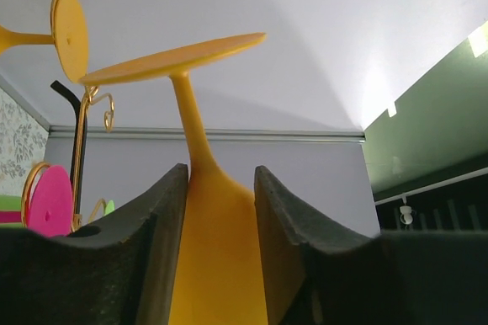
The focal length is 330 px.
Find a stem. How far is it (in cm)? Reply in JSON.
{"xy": [201, 156], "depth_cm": 14.2}
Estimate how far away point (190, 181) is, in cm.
14.1
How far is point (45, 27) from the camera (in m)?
0.549
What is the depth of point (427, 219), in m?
2.341
